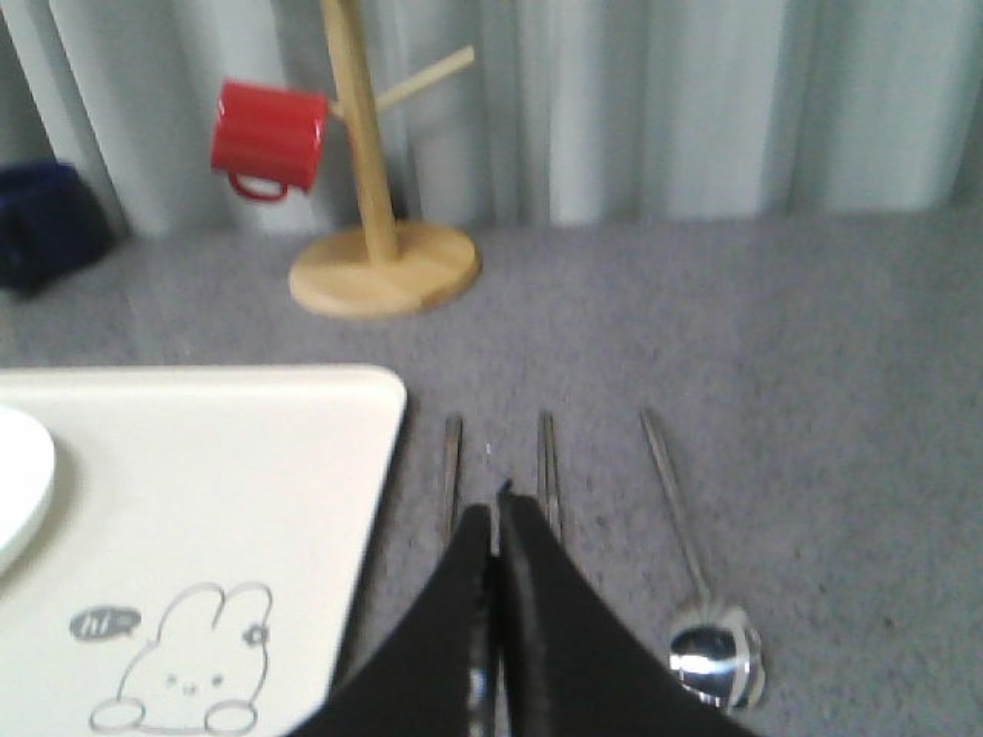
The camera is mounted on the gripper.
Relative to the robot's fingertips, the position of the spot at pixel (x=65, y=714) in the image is lower.
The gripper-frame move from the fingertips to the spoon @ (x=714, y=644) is 9.0 cm right, 15.2 cm down and 15.4 cm forward.
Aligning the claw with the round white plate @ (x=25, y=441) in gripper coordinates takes 26.9 cm left and 13.1 cm down.
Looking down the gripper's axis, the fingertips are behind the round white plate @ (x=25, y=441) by 29.1 cm.
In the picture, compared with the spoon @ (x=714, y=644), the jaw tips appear higher.
